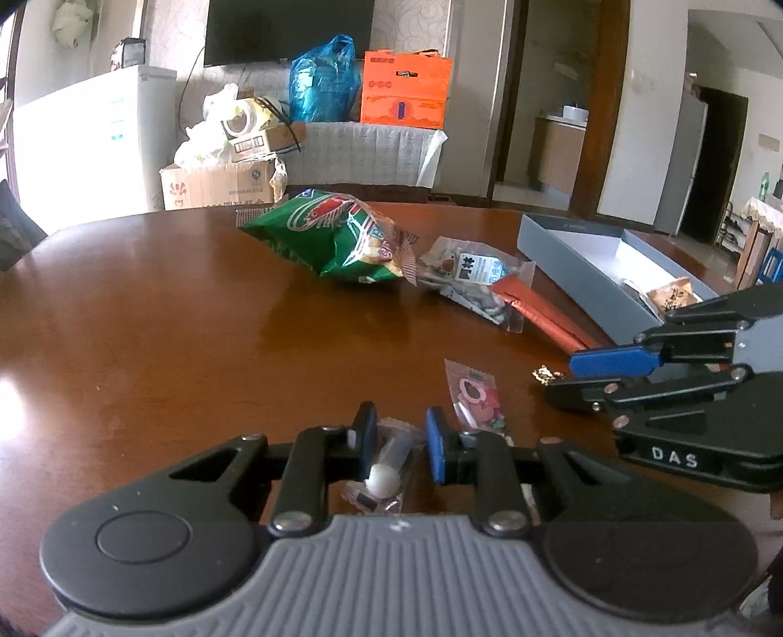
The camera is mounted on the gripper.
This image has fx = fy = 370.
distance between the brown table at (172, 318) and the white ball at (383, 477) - 20.5 cm
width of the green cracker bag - 6.8 cm
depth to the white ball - 12.9 cm
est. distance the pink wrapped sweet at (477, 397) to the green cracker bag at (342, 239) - 15.1 cm
